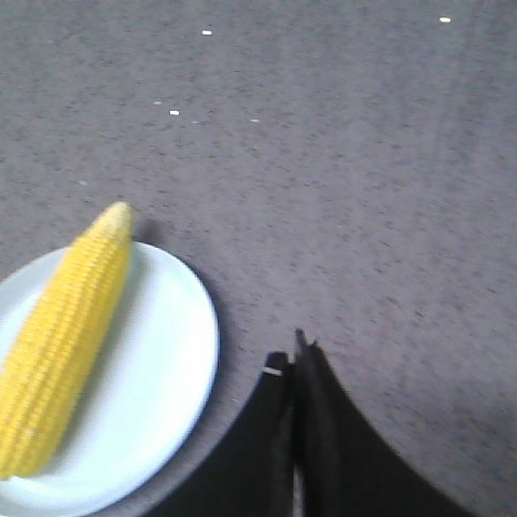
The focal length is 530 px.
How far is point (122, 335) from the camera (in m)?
0.367
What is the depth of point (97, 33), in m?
0.543
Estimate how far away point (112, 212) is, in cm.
36.9
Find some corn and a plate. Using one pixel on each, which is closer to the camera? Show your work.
Corn: pixel (24, 414), depth ≈ 30.3 cm
Plate: pixel (145, 395), depth ≈ 34.3 cm
Comparison: 30.3 < 34.3
Answer: corn
